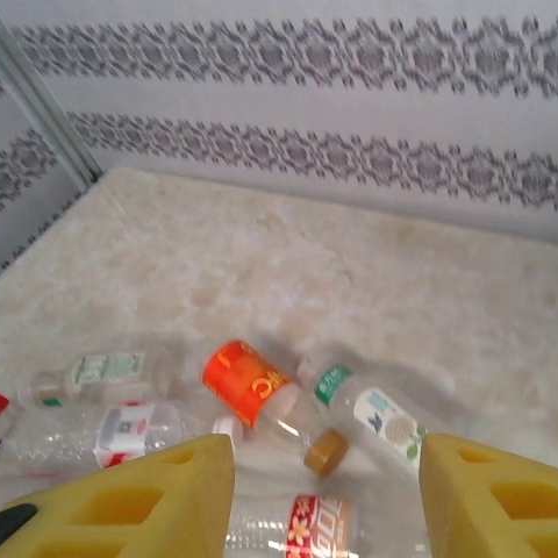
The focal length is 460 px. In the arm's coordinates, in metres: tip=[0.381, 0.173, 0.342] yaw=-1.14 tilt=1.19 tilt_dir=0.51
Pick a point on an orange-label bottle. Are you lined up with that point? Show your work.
Orange-label bottle: pixel (242, 381)
Going straight down, the gripper lands: below the image
Offset right in the image ≈ -0.127 m
Offset up in the image ≈ 0.178 m
Image right, in the arm's axes = (cos(yaw), sin(yaw)) = (cos(-1.14), sin(-1.14)) = (0.418, -0.909)
Image up, in the arm's axes = (-sin(yaw), cos(yaw)) = (0.909, 0.418)
Move = offset right × image right + offset up × image up = -0.127 × (0.418, -0.909) + 0.178 × (0.909, 0.418) = (0.109, 0.190) m
Target = tip + move = (0.381, 0.173) + (0.109, 0.190) = (0.490, 0.363) m
Length of the move = √(0.109² + 0.190²) = 0.219 m
Lined up (within 0.02 m)? 0.219 ≥ 0.02, so no
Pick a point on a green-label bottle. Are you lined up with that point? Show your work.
Green-label bottle: pixel (374, 413)
Going straight down, the gripper lands: below the image
Offset right in the image ≈ -0.008 m
Offset up in the image ≈ 0.138 m
Image right, in the arm's axes = (cos(yaw), sin(yaw)) = (cos(-1.14), sin(-1.14)) = (0.418, -0.909)
Image up, in the arm's axes = (-sin(yaw), cos(yaw)) = (0.909, 0.418)
Move = offset right × image right + offset up × image up = -0.008 × (0.418, -0.909) + 0.138 × (0.909, 0.418) = (0.122, 0.065) m
Target = tip + move = (0.381, 0.173) + (0.122, 0.065) = (0.503, 0.238) m
Length of the move = √(0.122² + 0.065²) = 0.138 m
Lined up (within 0.02 m)? 0.138 ≥ 0.02, so no
